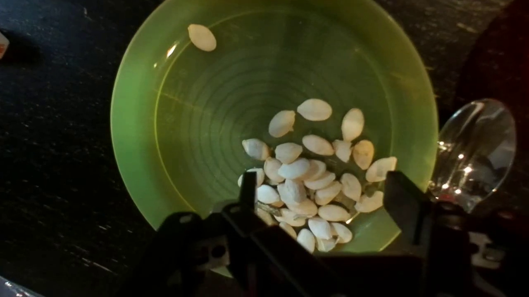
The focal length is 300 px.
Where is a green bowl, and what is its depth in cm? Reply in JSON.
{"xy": [311, 48], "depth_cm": 17.0}
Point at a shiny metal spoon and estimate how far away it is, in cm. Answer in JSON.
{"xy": [476, 143], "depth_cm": 15.4}
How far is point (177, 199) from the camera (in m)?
0.209
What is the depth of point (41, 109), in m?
0.216
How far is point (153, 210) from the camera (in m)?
0.203
